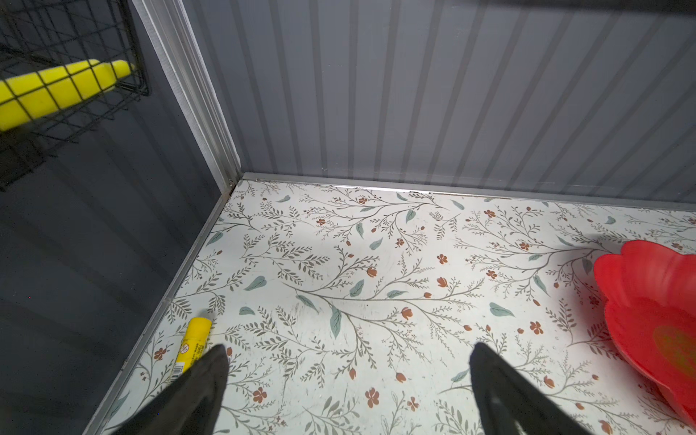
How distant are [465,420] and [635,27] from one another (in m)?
0.51

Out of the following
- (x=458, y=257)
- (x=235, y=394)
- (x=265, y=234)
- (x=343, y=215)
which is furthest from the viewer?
(x=343, y=215)

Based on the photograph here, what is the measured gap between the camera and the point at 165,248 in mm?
396

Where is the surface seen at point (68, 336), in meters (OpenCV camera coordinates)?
(-0.311, 0.125, 0.271)

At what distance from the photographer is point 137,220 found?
0.35 meters

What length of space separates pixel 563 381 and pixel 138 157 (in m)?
0.61

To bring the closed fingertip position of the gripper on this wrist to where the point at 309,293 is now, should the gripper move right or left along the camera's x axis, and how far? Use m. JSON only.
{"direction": "left", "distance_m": 0.055}

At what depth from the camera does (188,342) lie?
0.29 metres

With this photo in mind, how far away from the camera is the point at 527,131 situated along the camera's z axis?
17.06 inches

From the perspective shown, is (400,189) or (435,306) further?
(400,189)

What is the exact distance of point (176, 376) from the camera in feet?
0.89

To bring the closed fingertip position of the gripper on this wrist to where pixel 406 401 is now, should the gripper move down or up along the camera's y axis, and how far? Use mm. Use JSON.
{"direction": "down", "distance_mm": 144}

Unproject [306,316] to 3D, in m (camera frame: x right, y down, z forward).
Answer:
(-0.056, 0.127, 0.334)

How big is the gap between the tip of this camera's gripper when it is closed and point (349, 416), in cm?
23.0

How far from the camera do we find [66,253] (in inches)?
10.38

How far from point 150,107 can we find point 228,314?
300 millimetres

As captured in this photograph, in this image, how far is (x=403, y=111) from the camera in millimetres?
431

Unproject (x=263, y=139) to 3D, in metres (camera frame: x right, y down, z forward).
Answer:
(-0.172, -0.147, 0.498)

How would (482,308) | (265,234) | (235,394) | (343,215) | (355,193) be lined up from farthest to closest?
1. (355,193)
2. (343,215)
3. (265,234)
4. (482,308)
5. (235,394)

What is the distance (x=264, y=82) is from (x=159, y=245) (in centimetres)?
30.2

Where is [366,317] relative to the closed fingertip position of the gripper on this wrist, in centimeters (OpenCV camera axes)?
(2.6, 7.8, 24.0)

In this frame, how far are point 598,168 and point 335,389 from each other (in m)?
0.60

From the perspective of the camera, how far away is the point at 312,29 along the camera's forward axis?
1.173 feet

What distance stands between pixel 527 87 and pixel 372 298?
1.286 feet

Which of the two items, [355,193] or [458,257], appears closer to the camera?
[458,257]

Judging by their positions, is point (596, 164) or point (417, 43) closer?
point (417, 43)

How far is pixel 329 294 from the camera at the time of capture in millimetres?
355
